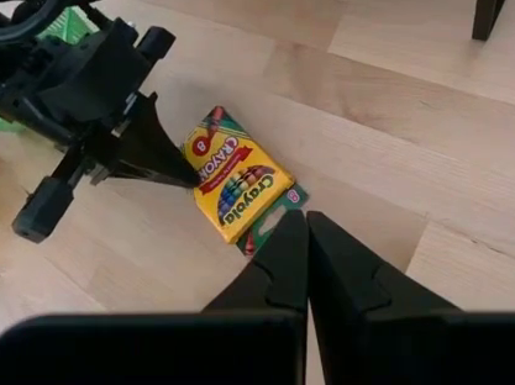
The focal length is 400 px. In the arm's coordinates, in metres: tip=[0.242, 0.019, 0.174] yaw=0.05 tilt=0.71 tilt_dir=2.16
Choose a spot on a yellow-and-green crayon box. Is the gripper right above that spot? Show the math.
Yellow-and-green crayon box: at (237, 191)
Where the gripper would land: (395, 244)
Offset right in the picture ≈ -0.110 m
Offset up in the picture ≈ 0.040 m
Picture right, in the arm's axes = (cos(yaw), sin(yaw)) = (cos(0.05), sin(0.05)) = (0.999, 0.050)
Picture up, in the arm's axes = (-sin(yaw), cos(yaw)) = (-0.050, 0.999)
Move = offset right × picture right + offset up × picture up = -0.110 × (0.999, 0.050) + 0.040 × (-0.050, 0.999) = (-0.112, 0.034) m
New position = tip + move = (0.242, 0.019) + (-0.112, 0.034) = (0.130, 0.053) m
Length of the move = √((-0.112)² + 0.034²) = 0.117 m
Lined up (within 0.02 m)? 0.117 ≥ 0.02, so no
